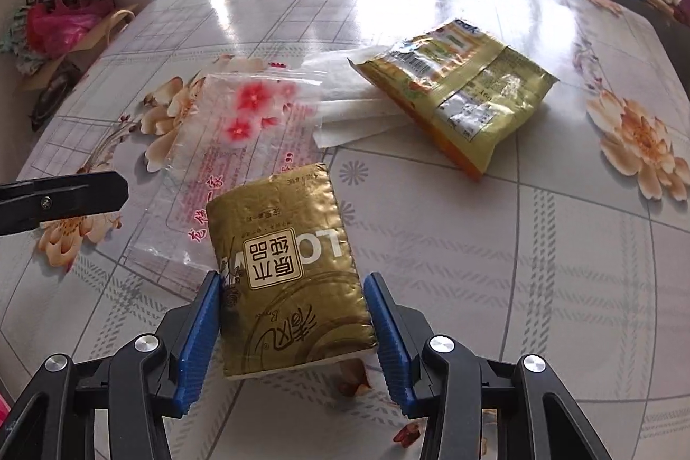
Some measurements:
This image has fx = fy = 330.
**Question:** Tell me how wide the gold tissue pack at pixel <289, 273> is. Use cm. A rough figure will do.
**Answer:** It measures about 4 centimetres.

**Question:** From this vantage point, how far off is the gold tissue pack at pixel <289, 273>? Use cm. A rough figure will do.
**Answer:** Close to 10 centimetres.

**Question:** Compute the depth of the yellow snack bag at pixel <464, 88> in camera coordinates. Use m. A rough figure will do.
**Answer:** It's about 0.14 metres away.

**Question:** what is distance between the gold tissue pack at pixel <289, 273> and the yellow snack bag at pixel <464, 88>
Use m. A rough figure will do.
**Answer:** Close to 0.13 metres.

